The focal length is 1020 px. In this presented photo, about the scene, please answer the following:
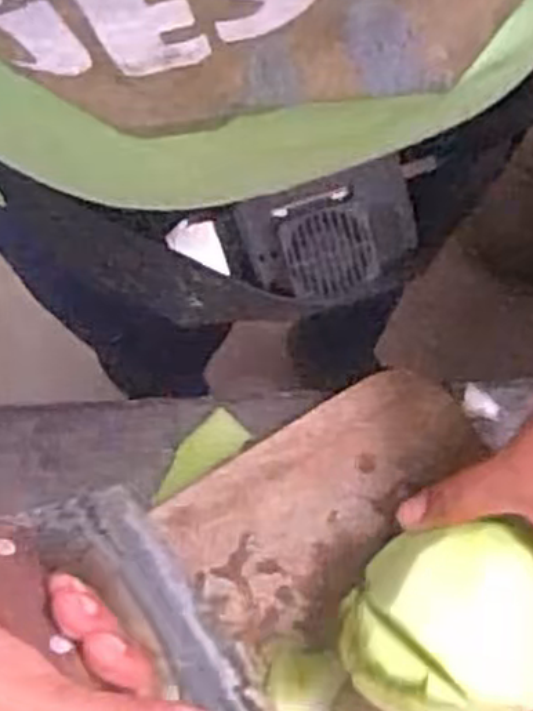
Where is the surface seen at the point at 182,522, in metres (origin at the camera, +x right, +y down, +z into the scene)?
(-0.039, 0.077, 0.464)

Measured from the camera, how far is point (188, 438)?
50.5 centimetres

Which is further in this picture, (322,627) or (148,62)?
(322,627)

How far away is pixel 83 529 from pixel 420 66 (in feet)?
0.71

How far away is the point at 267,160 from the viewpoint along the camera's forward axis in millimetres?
344

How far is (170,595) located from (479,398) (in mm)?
202

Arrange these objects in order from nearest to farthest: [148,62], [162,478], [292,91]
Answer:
[148,62] → [292,91] → [162,478]

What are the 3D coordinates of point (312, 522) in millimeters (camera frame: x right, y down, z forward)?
(21, 78, 467)

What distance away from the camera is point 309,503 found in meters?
0.47

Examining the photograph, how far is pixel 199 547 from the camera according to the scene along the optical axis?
460 mm

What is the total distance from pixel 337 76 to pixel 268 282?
204mm

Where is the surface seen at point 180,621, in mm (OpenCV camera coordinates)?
(-33, 102, 381)

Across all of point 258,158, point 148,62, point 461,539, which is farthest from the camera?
point 461,539

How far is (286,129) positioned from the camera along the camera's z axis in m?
0.33

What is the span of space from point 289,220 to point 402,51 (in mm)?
181

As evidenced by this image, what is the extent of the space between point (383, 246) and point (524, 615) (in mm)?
180

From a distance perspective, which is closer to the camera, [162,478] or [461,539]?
[461,539]

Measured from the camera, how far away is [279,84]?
271mm

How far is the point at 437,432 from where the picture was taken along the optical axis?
1.573 ft

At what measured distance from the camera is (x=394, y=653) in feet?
1.22

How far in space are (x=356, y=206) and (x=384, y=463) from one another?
4.68 inches

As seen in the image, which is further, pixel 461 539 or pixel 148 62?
pixel 461 539

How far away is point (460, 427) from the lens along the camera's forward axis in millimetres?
483
